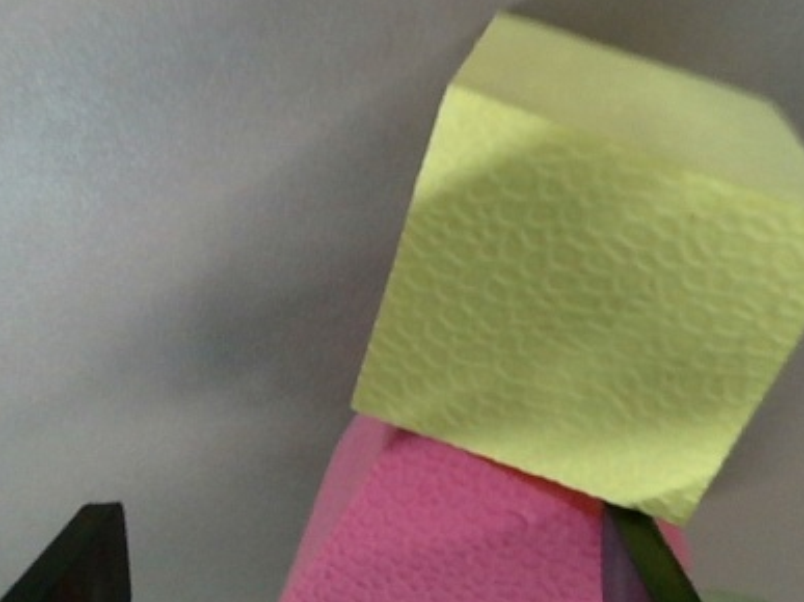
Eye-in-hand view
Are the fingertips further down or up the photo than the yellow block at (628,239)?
Down
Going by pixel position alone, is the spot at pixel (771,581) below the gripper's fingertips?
Yes
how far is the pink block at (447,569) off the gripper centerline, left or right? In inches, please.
Right 0.6 in
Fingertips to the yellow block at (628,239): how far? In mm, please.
85 mm
